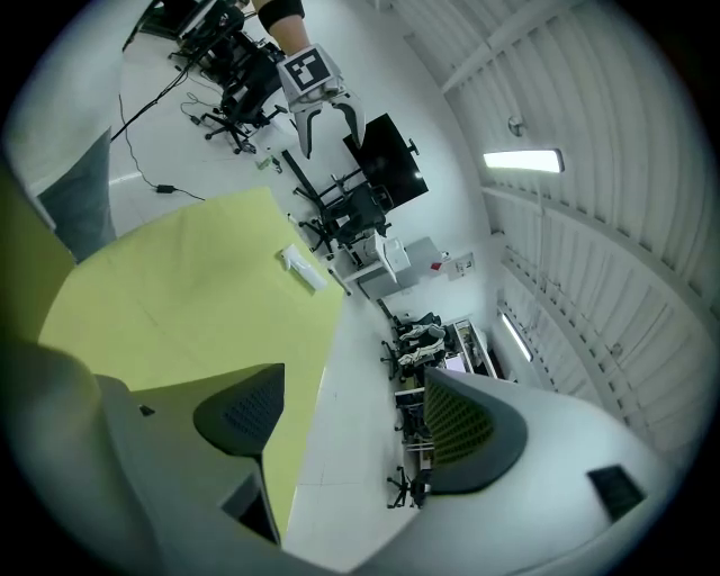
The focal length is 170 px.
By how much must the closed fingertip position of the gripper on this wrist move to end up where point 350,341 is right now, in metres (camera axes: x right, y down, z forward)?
(-0.053, 0.664, 2.011)

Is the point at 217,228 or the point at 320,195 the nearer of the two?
the point at 217,228

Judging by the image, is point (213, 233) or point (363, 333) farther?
point (363, 333)

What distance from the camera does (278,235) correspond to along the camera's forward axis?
1.874 feet

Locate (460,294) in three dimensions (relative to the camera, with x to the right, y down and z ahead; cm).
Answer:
(229.0, 18.6, 334.0)

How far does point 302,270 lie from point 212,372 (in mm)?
403

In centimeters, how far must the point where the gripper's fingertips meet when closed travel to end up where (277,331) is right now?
38.5

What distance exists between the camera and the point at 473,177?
7.029 ft

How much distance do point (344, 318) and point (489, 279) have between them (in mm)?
3154

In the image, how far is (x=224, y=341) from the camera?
11.51 inches

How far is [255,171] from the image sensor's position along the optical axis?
64.56 inches

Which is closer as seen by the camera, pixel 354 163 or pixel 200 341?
pixel 200 341

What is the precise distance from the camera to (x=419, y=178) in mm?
2000

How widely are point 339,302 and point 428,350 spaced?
2084mm

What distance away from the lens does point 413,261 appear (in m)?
2.59

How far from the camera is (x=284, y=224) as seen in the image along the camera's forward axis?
2.046 ft

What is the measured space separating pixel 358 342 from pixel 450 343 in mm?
1458

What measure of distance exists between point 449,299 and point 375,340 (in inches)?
77.82

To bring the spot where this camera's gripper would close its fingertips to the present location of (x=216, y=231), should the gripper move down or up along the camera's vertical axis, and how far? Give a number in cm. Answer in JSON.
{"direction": "up", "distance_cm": 19.2}

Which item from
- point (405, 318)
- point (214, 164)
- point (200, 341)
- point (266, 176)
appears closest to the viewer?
point (200, 341)

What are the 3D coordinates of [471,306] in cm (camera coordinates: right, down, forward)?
(273.3, 49.1, 350.7)

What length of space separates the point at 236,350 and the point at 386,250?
2121 millimetres

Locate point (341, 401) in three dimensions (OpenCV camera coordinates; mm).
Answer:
(-137, 1162, 1514)

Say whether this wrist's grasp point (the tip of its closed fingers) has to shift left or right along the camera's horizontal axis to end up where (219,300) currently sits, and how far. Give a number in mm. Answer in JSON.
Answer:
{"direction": "left", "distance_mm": 288}

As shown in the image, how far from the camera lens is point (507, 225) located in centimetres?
219.4

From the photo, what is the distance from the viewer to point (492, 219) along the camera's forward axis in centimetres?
246.1

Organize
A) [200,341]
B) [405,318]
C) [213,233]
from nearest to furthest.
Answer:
[200,341] → [213,233] → [405,318]
